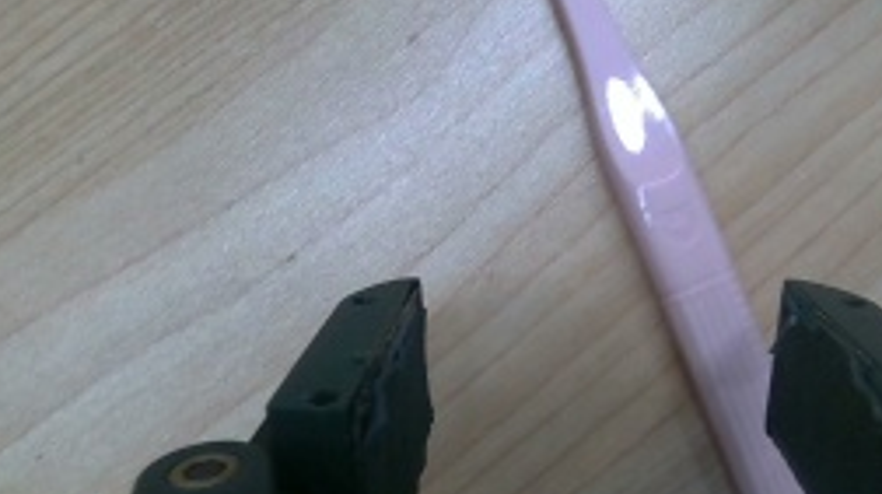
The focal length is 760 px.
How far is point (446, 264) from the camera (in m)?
0.124
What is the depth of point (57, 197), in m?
0.117
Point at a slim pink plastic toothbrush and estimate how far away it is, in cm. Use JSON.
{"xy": [649, 166], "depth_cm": 12.4}
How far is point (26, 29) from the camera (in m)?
0.115
